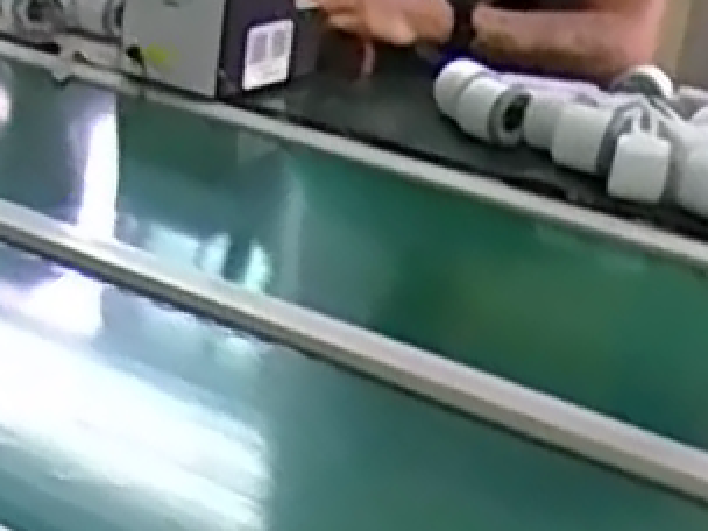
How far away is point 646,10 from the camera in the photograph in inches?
66.46

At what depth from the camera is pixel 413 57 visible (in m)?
1.626

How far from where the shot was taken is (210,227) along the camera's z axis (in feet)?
5.292

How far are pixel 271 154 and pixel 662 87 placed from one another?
0.400 metres

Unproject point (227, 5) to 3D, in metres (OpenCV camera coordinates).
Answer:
(-0.119, -0.243, 1.410)

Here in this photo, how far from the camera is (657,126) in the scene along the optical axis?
4.599ft

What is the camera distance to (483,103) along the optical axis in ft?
4.719

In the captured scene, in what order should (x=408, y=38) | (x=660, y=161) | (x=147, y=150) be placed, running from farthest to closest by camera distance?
(x=408, y=38) > (x=147, y=150) > (x=660, y=161)

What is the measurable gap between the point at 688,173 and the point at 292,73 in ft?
1.449

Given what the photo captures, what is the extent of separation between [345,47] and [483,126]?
276mm

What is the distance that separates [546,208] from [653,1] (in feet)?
1.517

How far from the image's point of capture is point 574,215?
1.326 meters

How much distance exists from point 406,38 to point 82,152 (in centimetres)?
87.6

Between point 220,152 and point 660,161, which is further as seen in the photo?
point 220,152

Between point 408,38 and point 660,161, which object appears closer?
point 660,161

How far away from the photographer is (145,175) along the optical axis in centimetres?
151.1

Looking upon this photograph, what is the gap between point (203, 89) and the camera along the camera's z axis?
1460mm

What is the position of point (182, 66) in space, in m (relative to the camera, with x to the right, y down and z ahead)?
(-0.165, -0.192, 1.449)

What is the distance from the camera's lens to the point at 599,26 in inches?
65.87

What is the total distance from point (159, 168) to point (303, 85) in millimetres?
195

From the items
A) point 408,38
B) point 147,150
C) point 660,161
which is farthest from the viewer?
point 408,38

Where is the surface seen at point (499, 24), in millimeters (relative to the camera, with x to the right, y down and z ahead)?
(160, -267, 1700)

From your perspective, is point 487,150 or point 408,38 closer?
point 487,150
